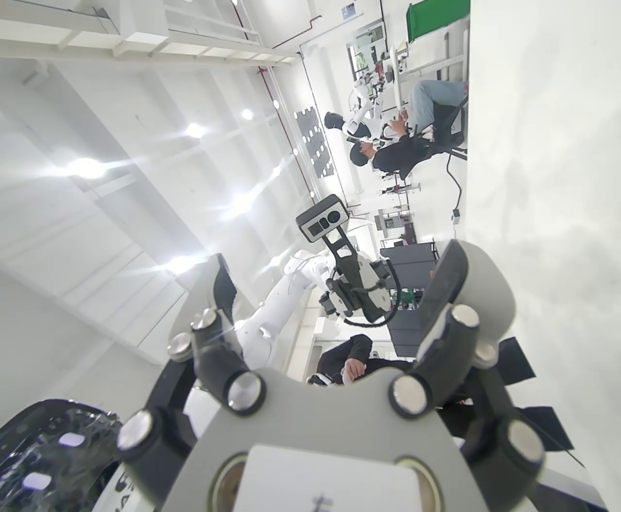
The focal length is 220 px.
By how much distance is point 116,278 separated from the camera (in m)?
3.97

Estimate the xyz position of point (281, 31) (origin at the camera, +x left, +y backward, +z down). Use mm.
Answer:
(1292, -5856, -5636)

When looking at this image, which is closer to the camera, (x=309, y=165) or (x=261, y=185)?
(x=261, y=185)

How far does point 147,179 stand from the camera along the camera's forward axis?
4.31 m

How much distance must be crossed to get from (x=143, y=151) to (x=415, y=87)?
5.08 m

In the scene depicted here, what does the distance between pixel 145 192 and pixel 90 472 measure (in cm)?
524.6

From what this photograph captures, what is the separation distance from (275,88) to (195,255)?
211.63 inches

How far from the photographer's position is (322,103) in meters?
6.40

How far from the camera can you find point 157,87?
14.795 feet

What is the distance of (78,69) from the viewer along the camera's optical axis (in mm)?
3661

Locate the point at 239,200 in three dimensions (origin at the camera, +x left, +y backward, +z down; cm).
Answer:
(235.6, -567.8, -102.6)

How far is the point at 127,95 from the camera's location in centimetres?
418.9

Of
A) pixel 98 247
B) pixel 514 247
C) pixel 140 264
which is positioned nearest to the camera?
pixel 514 247

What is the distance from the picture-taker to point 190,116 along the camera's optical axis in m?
4.99

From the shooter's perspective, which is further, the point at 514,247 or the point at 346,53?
the point at 346,53

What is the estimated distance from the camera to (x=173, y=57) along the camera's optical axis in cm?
474.7

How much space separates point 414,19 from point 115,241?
5440mm

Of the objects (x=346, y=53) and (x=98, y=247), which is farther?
(x=346, y=53)

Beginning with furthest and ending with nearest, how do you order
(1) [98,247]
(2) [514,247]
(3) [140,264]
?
1. (3) [140,264]
2. (1) [98,247]
3. (2) [514,247]

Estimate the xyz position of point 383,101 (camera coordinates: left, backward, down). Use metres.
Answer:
(-0.692, -2.754, -1.763)

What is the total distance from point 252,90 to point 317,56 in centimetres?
204.0

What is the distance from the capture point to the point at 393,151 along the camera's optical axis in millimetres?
1979

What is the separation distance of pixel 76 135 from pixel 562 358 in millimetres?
6013
